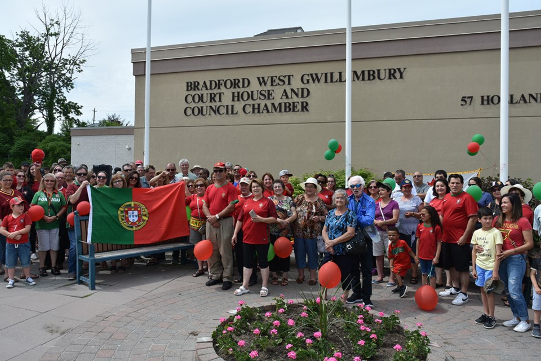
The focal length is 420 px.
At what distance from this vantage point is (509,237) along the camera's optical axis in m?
5.32

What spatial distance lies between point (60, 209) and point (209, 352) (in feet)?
16.4

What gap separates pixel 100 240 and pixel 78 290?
951 mm

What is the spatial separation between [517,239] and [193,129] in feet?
45.0

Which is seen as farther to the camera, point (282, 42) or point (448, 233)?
point (282, 42)

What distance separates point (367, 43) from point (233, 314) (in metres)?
12.4

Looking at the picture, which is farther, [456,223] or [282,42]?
[282,42]

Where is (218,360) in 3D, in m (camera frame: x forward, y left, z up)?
(4.07, 0.50, -1.74)

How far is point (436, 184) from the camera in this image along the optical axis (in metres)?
7.00

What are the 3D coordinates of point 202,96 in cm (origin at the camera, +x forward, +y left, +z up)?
(1702, 277, 339)

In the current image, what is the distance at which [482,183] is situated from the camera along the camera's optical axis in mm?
9164

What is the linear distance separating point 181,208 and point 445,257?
5.11 meters

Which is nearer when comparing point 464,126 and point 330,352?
point 330,352

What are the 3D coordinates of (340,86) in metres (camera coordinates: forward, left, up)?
(15.38, -2.55, 3.43)

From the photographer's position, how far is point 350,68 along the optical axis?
39.3ft

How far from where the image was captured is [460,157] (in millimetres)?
14180

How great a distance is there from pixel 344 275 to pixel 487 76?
36.4 ft

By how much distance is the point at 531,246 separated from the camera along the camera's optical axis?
5.18m

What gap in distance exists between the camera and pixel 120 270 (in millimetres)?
8242

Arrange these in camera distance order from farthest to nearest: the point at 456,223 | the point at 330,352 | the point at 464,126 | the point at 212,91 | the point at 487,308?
the point at 212,91
the point at 464,126
the point at 456,223
the point at 487,308
the point at 330,352

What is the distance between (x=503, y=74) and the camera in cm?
1038

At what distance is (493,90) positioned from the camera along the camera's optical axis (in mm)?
13906

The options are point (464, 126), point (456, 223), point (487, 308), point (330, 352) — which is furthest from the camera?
point (464, 126)
